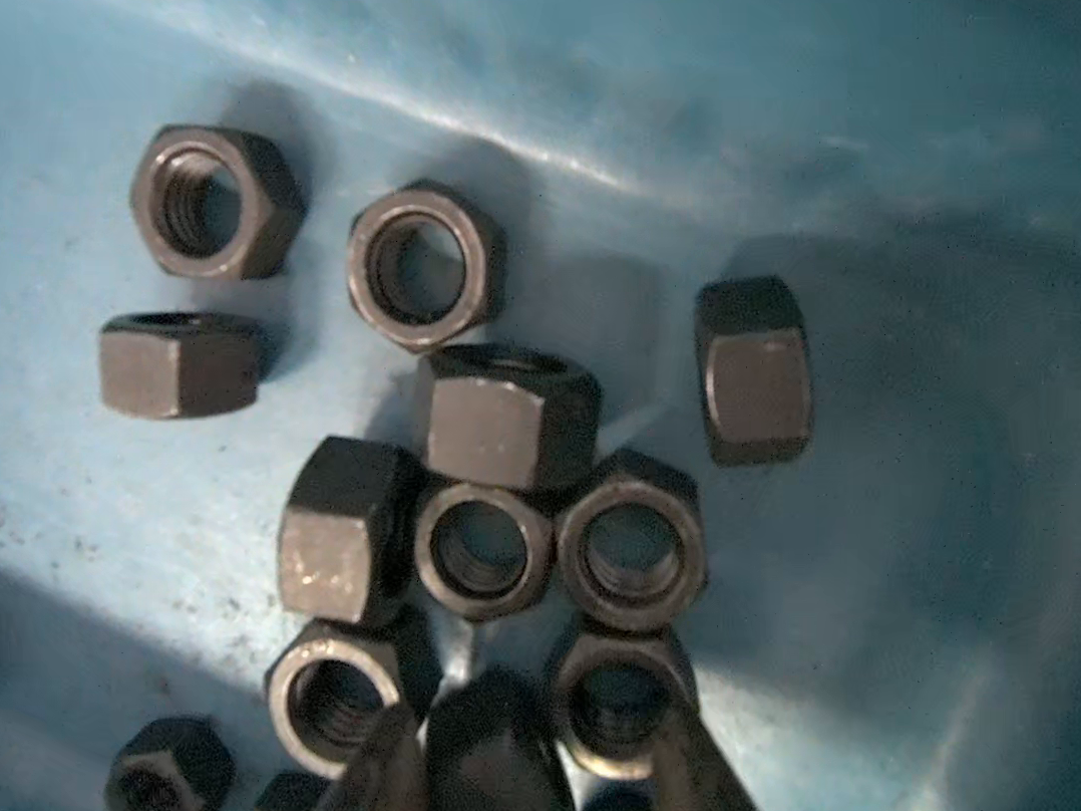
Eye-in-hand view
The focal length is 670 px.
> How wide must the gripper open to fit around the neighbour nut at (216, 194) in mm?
About 24 mm.
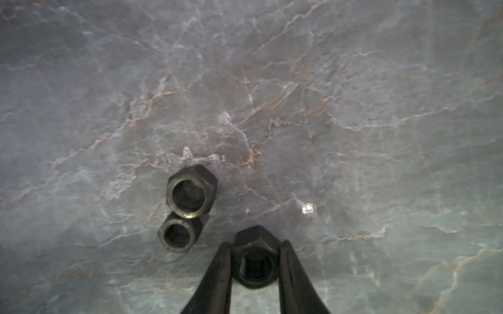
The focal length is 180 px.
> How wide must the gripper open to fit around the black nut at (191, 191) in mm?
About 21 mm.
